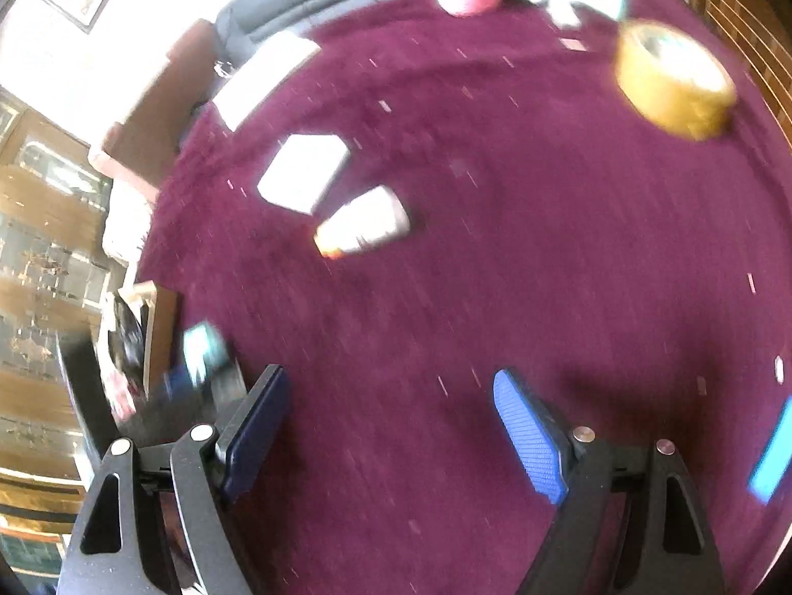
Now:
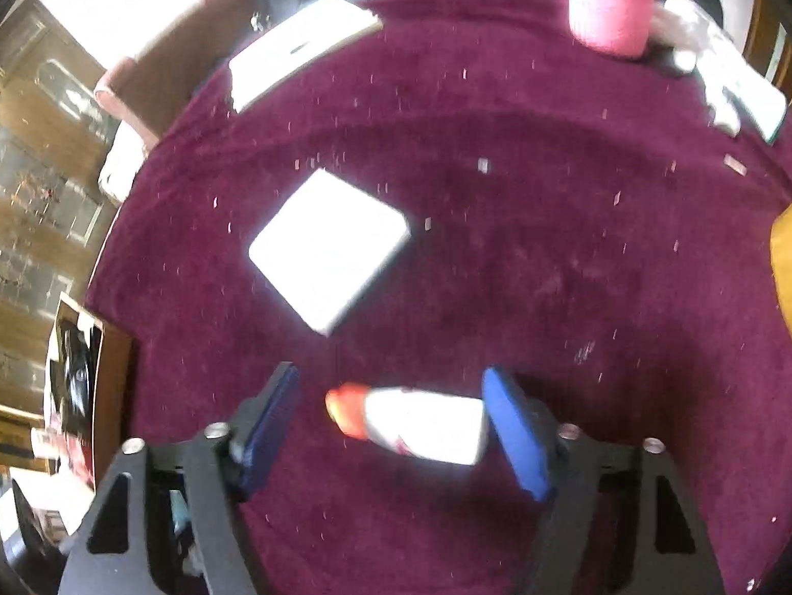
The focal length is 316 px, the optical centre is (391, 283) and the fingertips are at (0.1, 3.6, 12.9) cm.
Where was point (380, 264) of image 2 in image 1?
[337, 167]
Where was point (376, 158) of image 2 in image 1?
[326, 123]
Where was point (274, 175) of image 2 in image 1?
[267, 154]
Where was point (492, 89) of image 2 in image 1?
[388, 63]
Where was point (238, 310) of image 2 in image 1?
[256, 229]
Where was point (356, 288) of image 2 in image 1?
[326, 183]
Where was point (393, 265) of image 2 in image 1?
[343, 166]
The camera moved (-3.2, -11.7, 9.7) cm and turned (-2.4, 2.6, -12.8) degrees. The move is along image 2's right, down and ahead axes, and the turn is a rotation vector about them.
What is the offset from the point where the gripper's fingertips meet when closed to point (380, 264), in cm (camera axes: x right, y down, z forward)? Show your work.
Match in image 1: (337, 167)
Lens distortion: too large to triangulate
Estimated depth ≈ 16.4 cm
Right of the camera = (x - centre x) · depth / focal length = (380 - 391) · 16.4 / 316 = -0.6 cm
Down from the camera = (y - centre y) · depth / focal length = (264 - 283) · 16.4 / 316 = -1.0 cm
From the fingertips = (right, down, depth) - fingertips = (-0.6, -1.0, 16.4) - (0.1, 3.6, 12.9) = (-0.7, -4.6, 3.5) cm
Is that point where the fingertips would close? no
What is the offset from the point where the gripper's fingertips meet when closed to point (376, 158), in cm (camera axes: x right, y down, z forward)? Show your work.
Match in image 1: (326, 123)
Lens distortion: too large to triangulate
Estimated depth ≈ 19.9 cm
Right of the camera ≈ -1.0 cm
Down from the camera ≈ -8.3 cm
From the fingertips = (right, down, depth) - fingertips = (-1.0, -8.3, 19.9) - (0.1, 3.6, 12.9) = (-1.1, -11.9, 7.0) cm
Is that point where the fingertips would close? no
